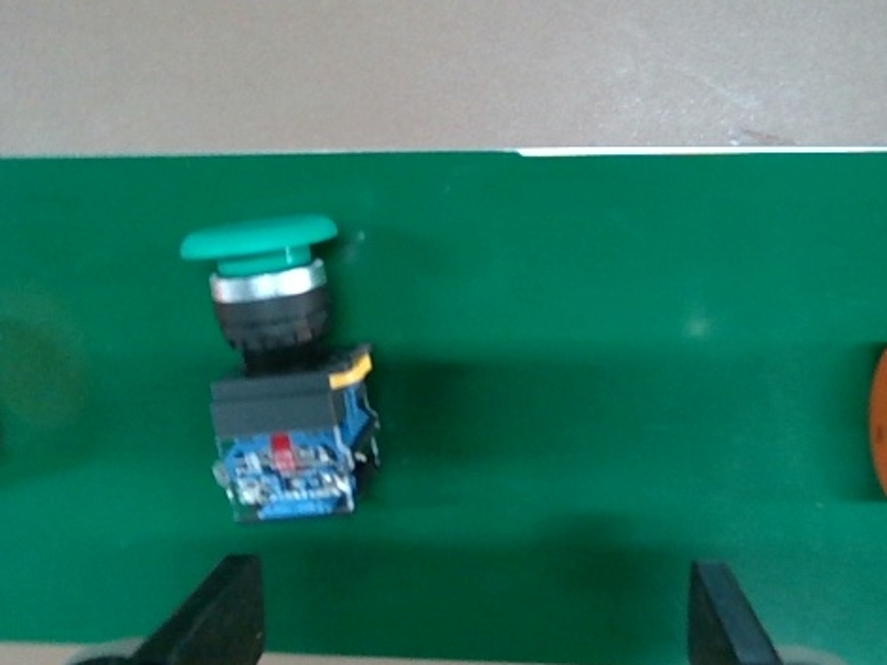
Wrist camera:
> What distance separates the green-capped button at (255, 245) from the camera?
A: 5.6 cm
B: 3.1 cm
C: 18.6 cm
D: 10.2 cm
C
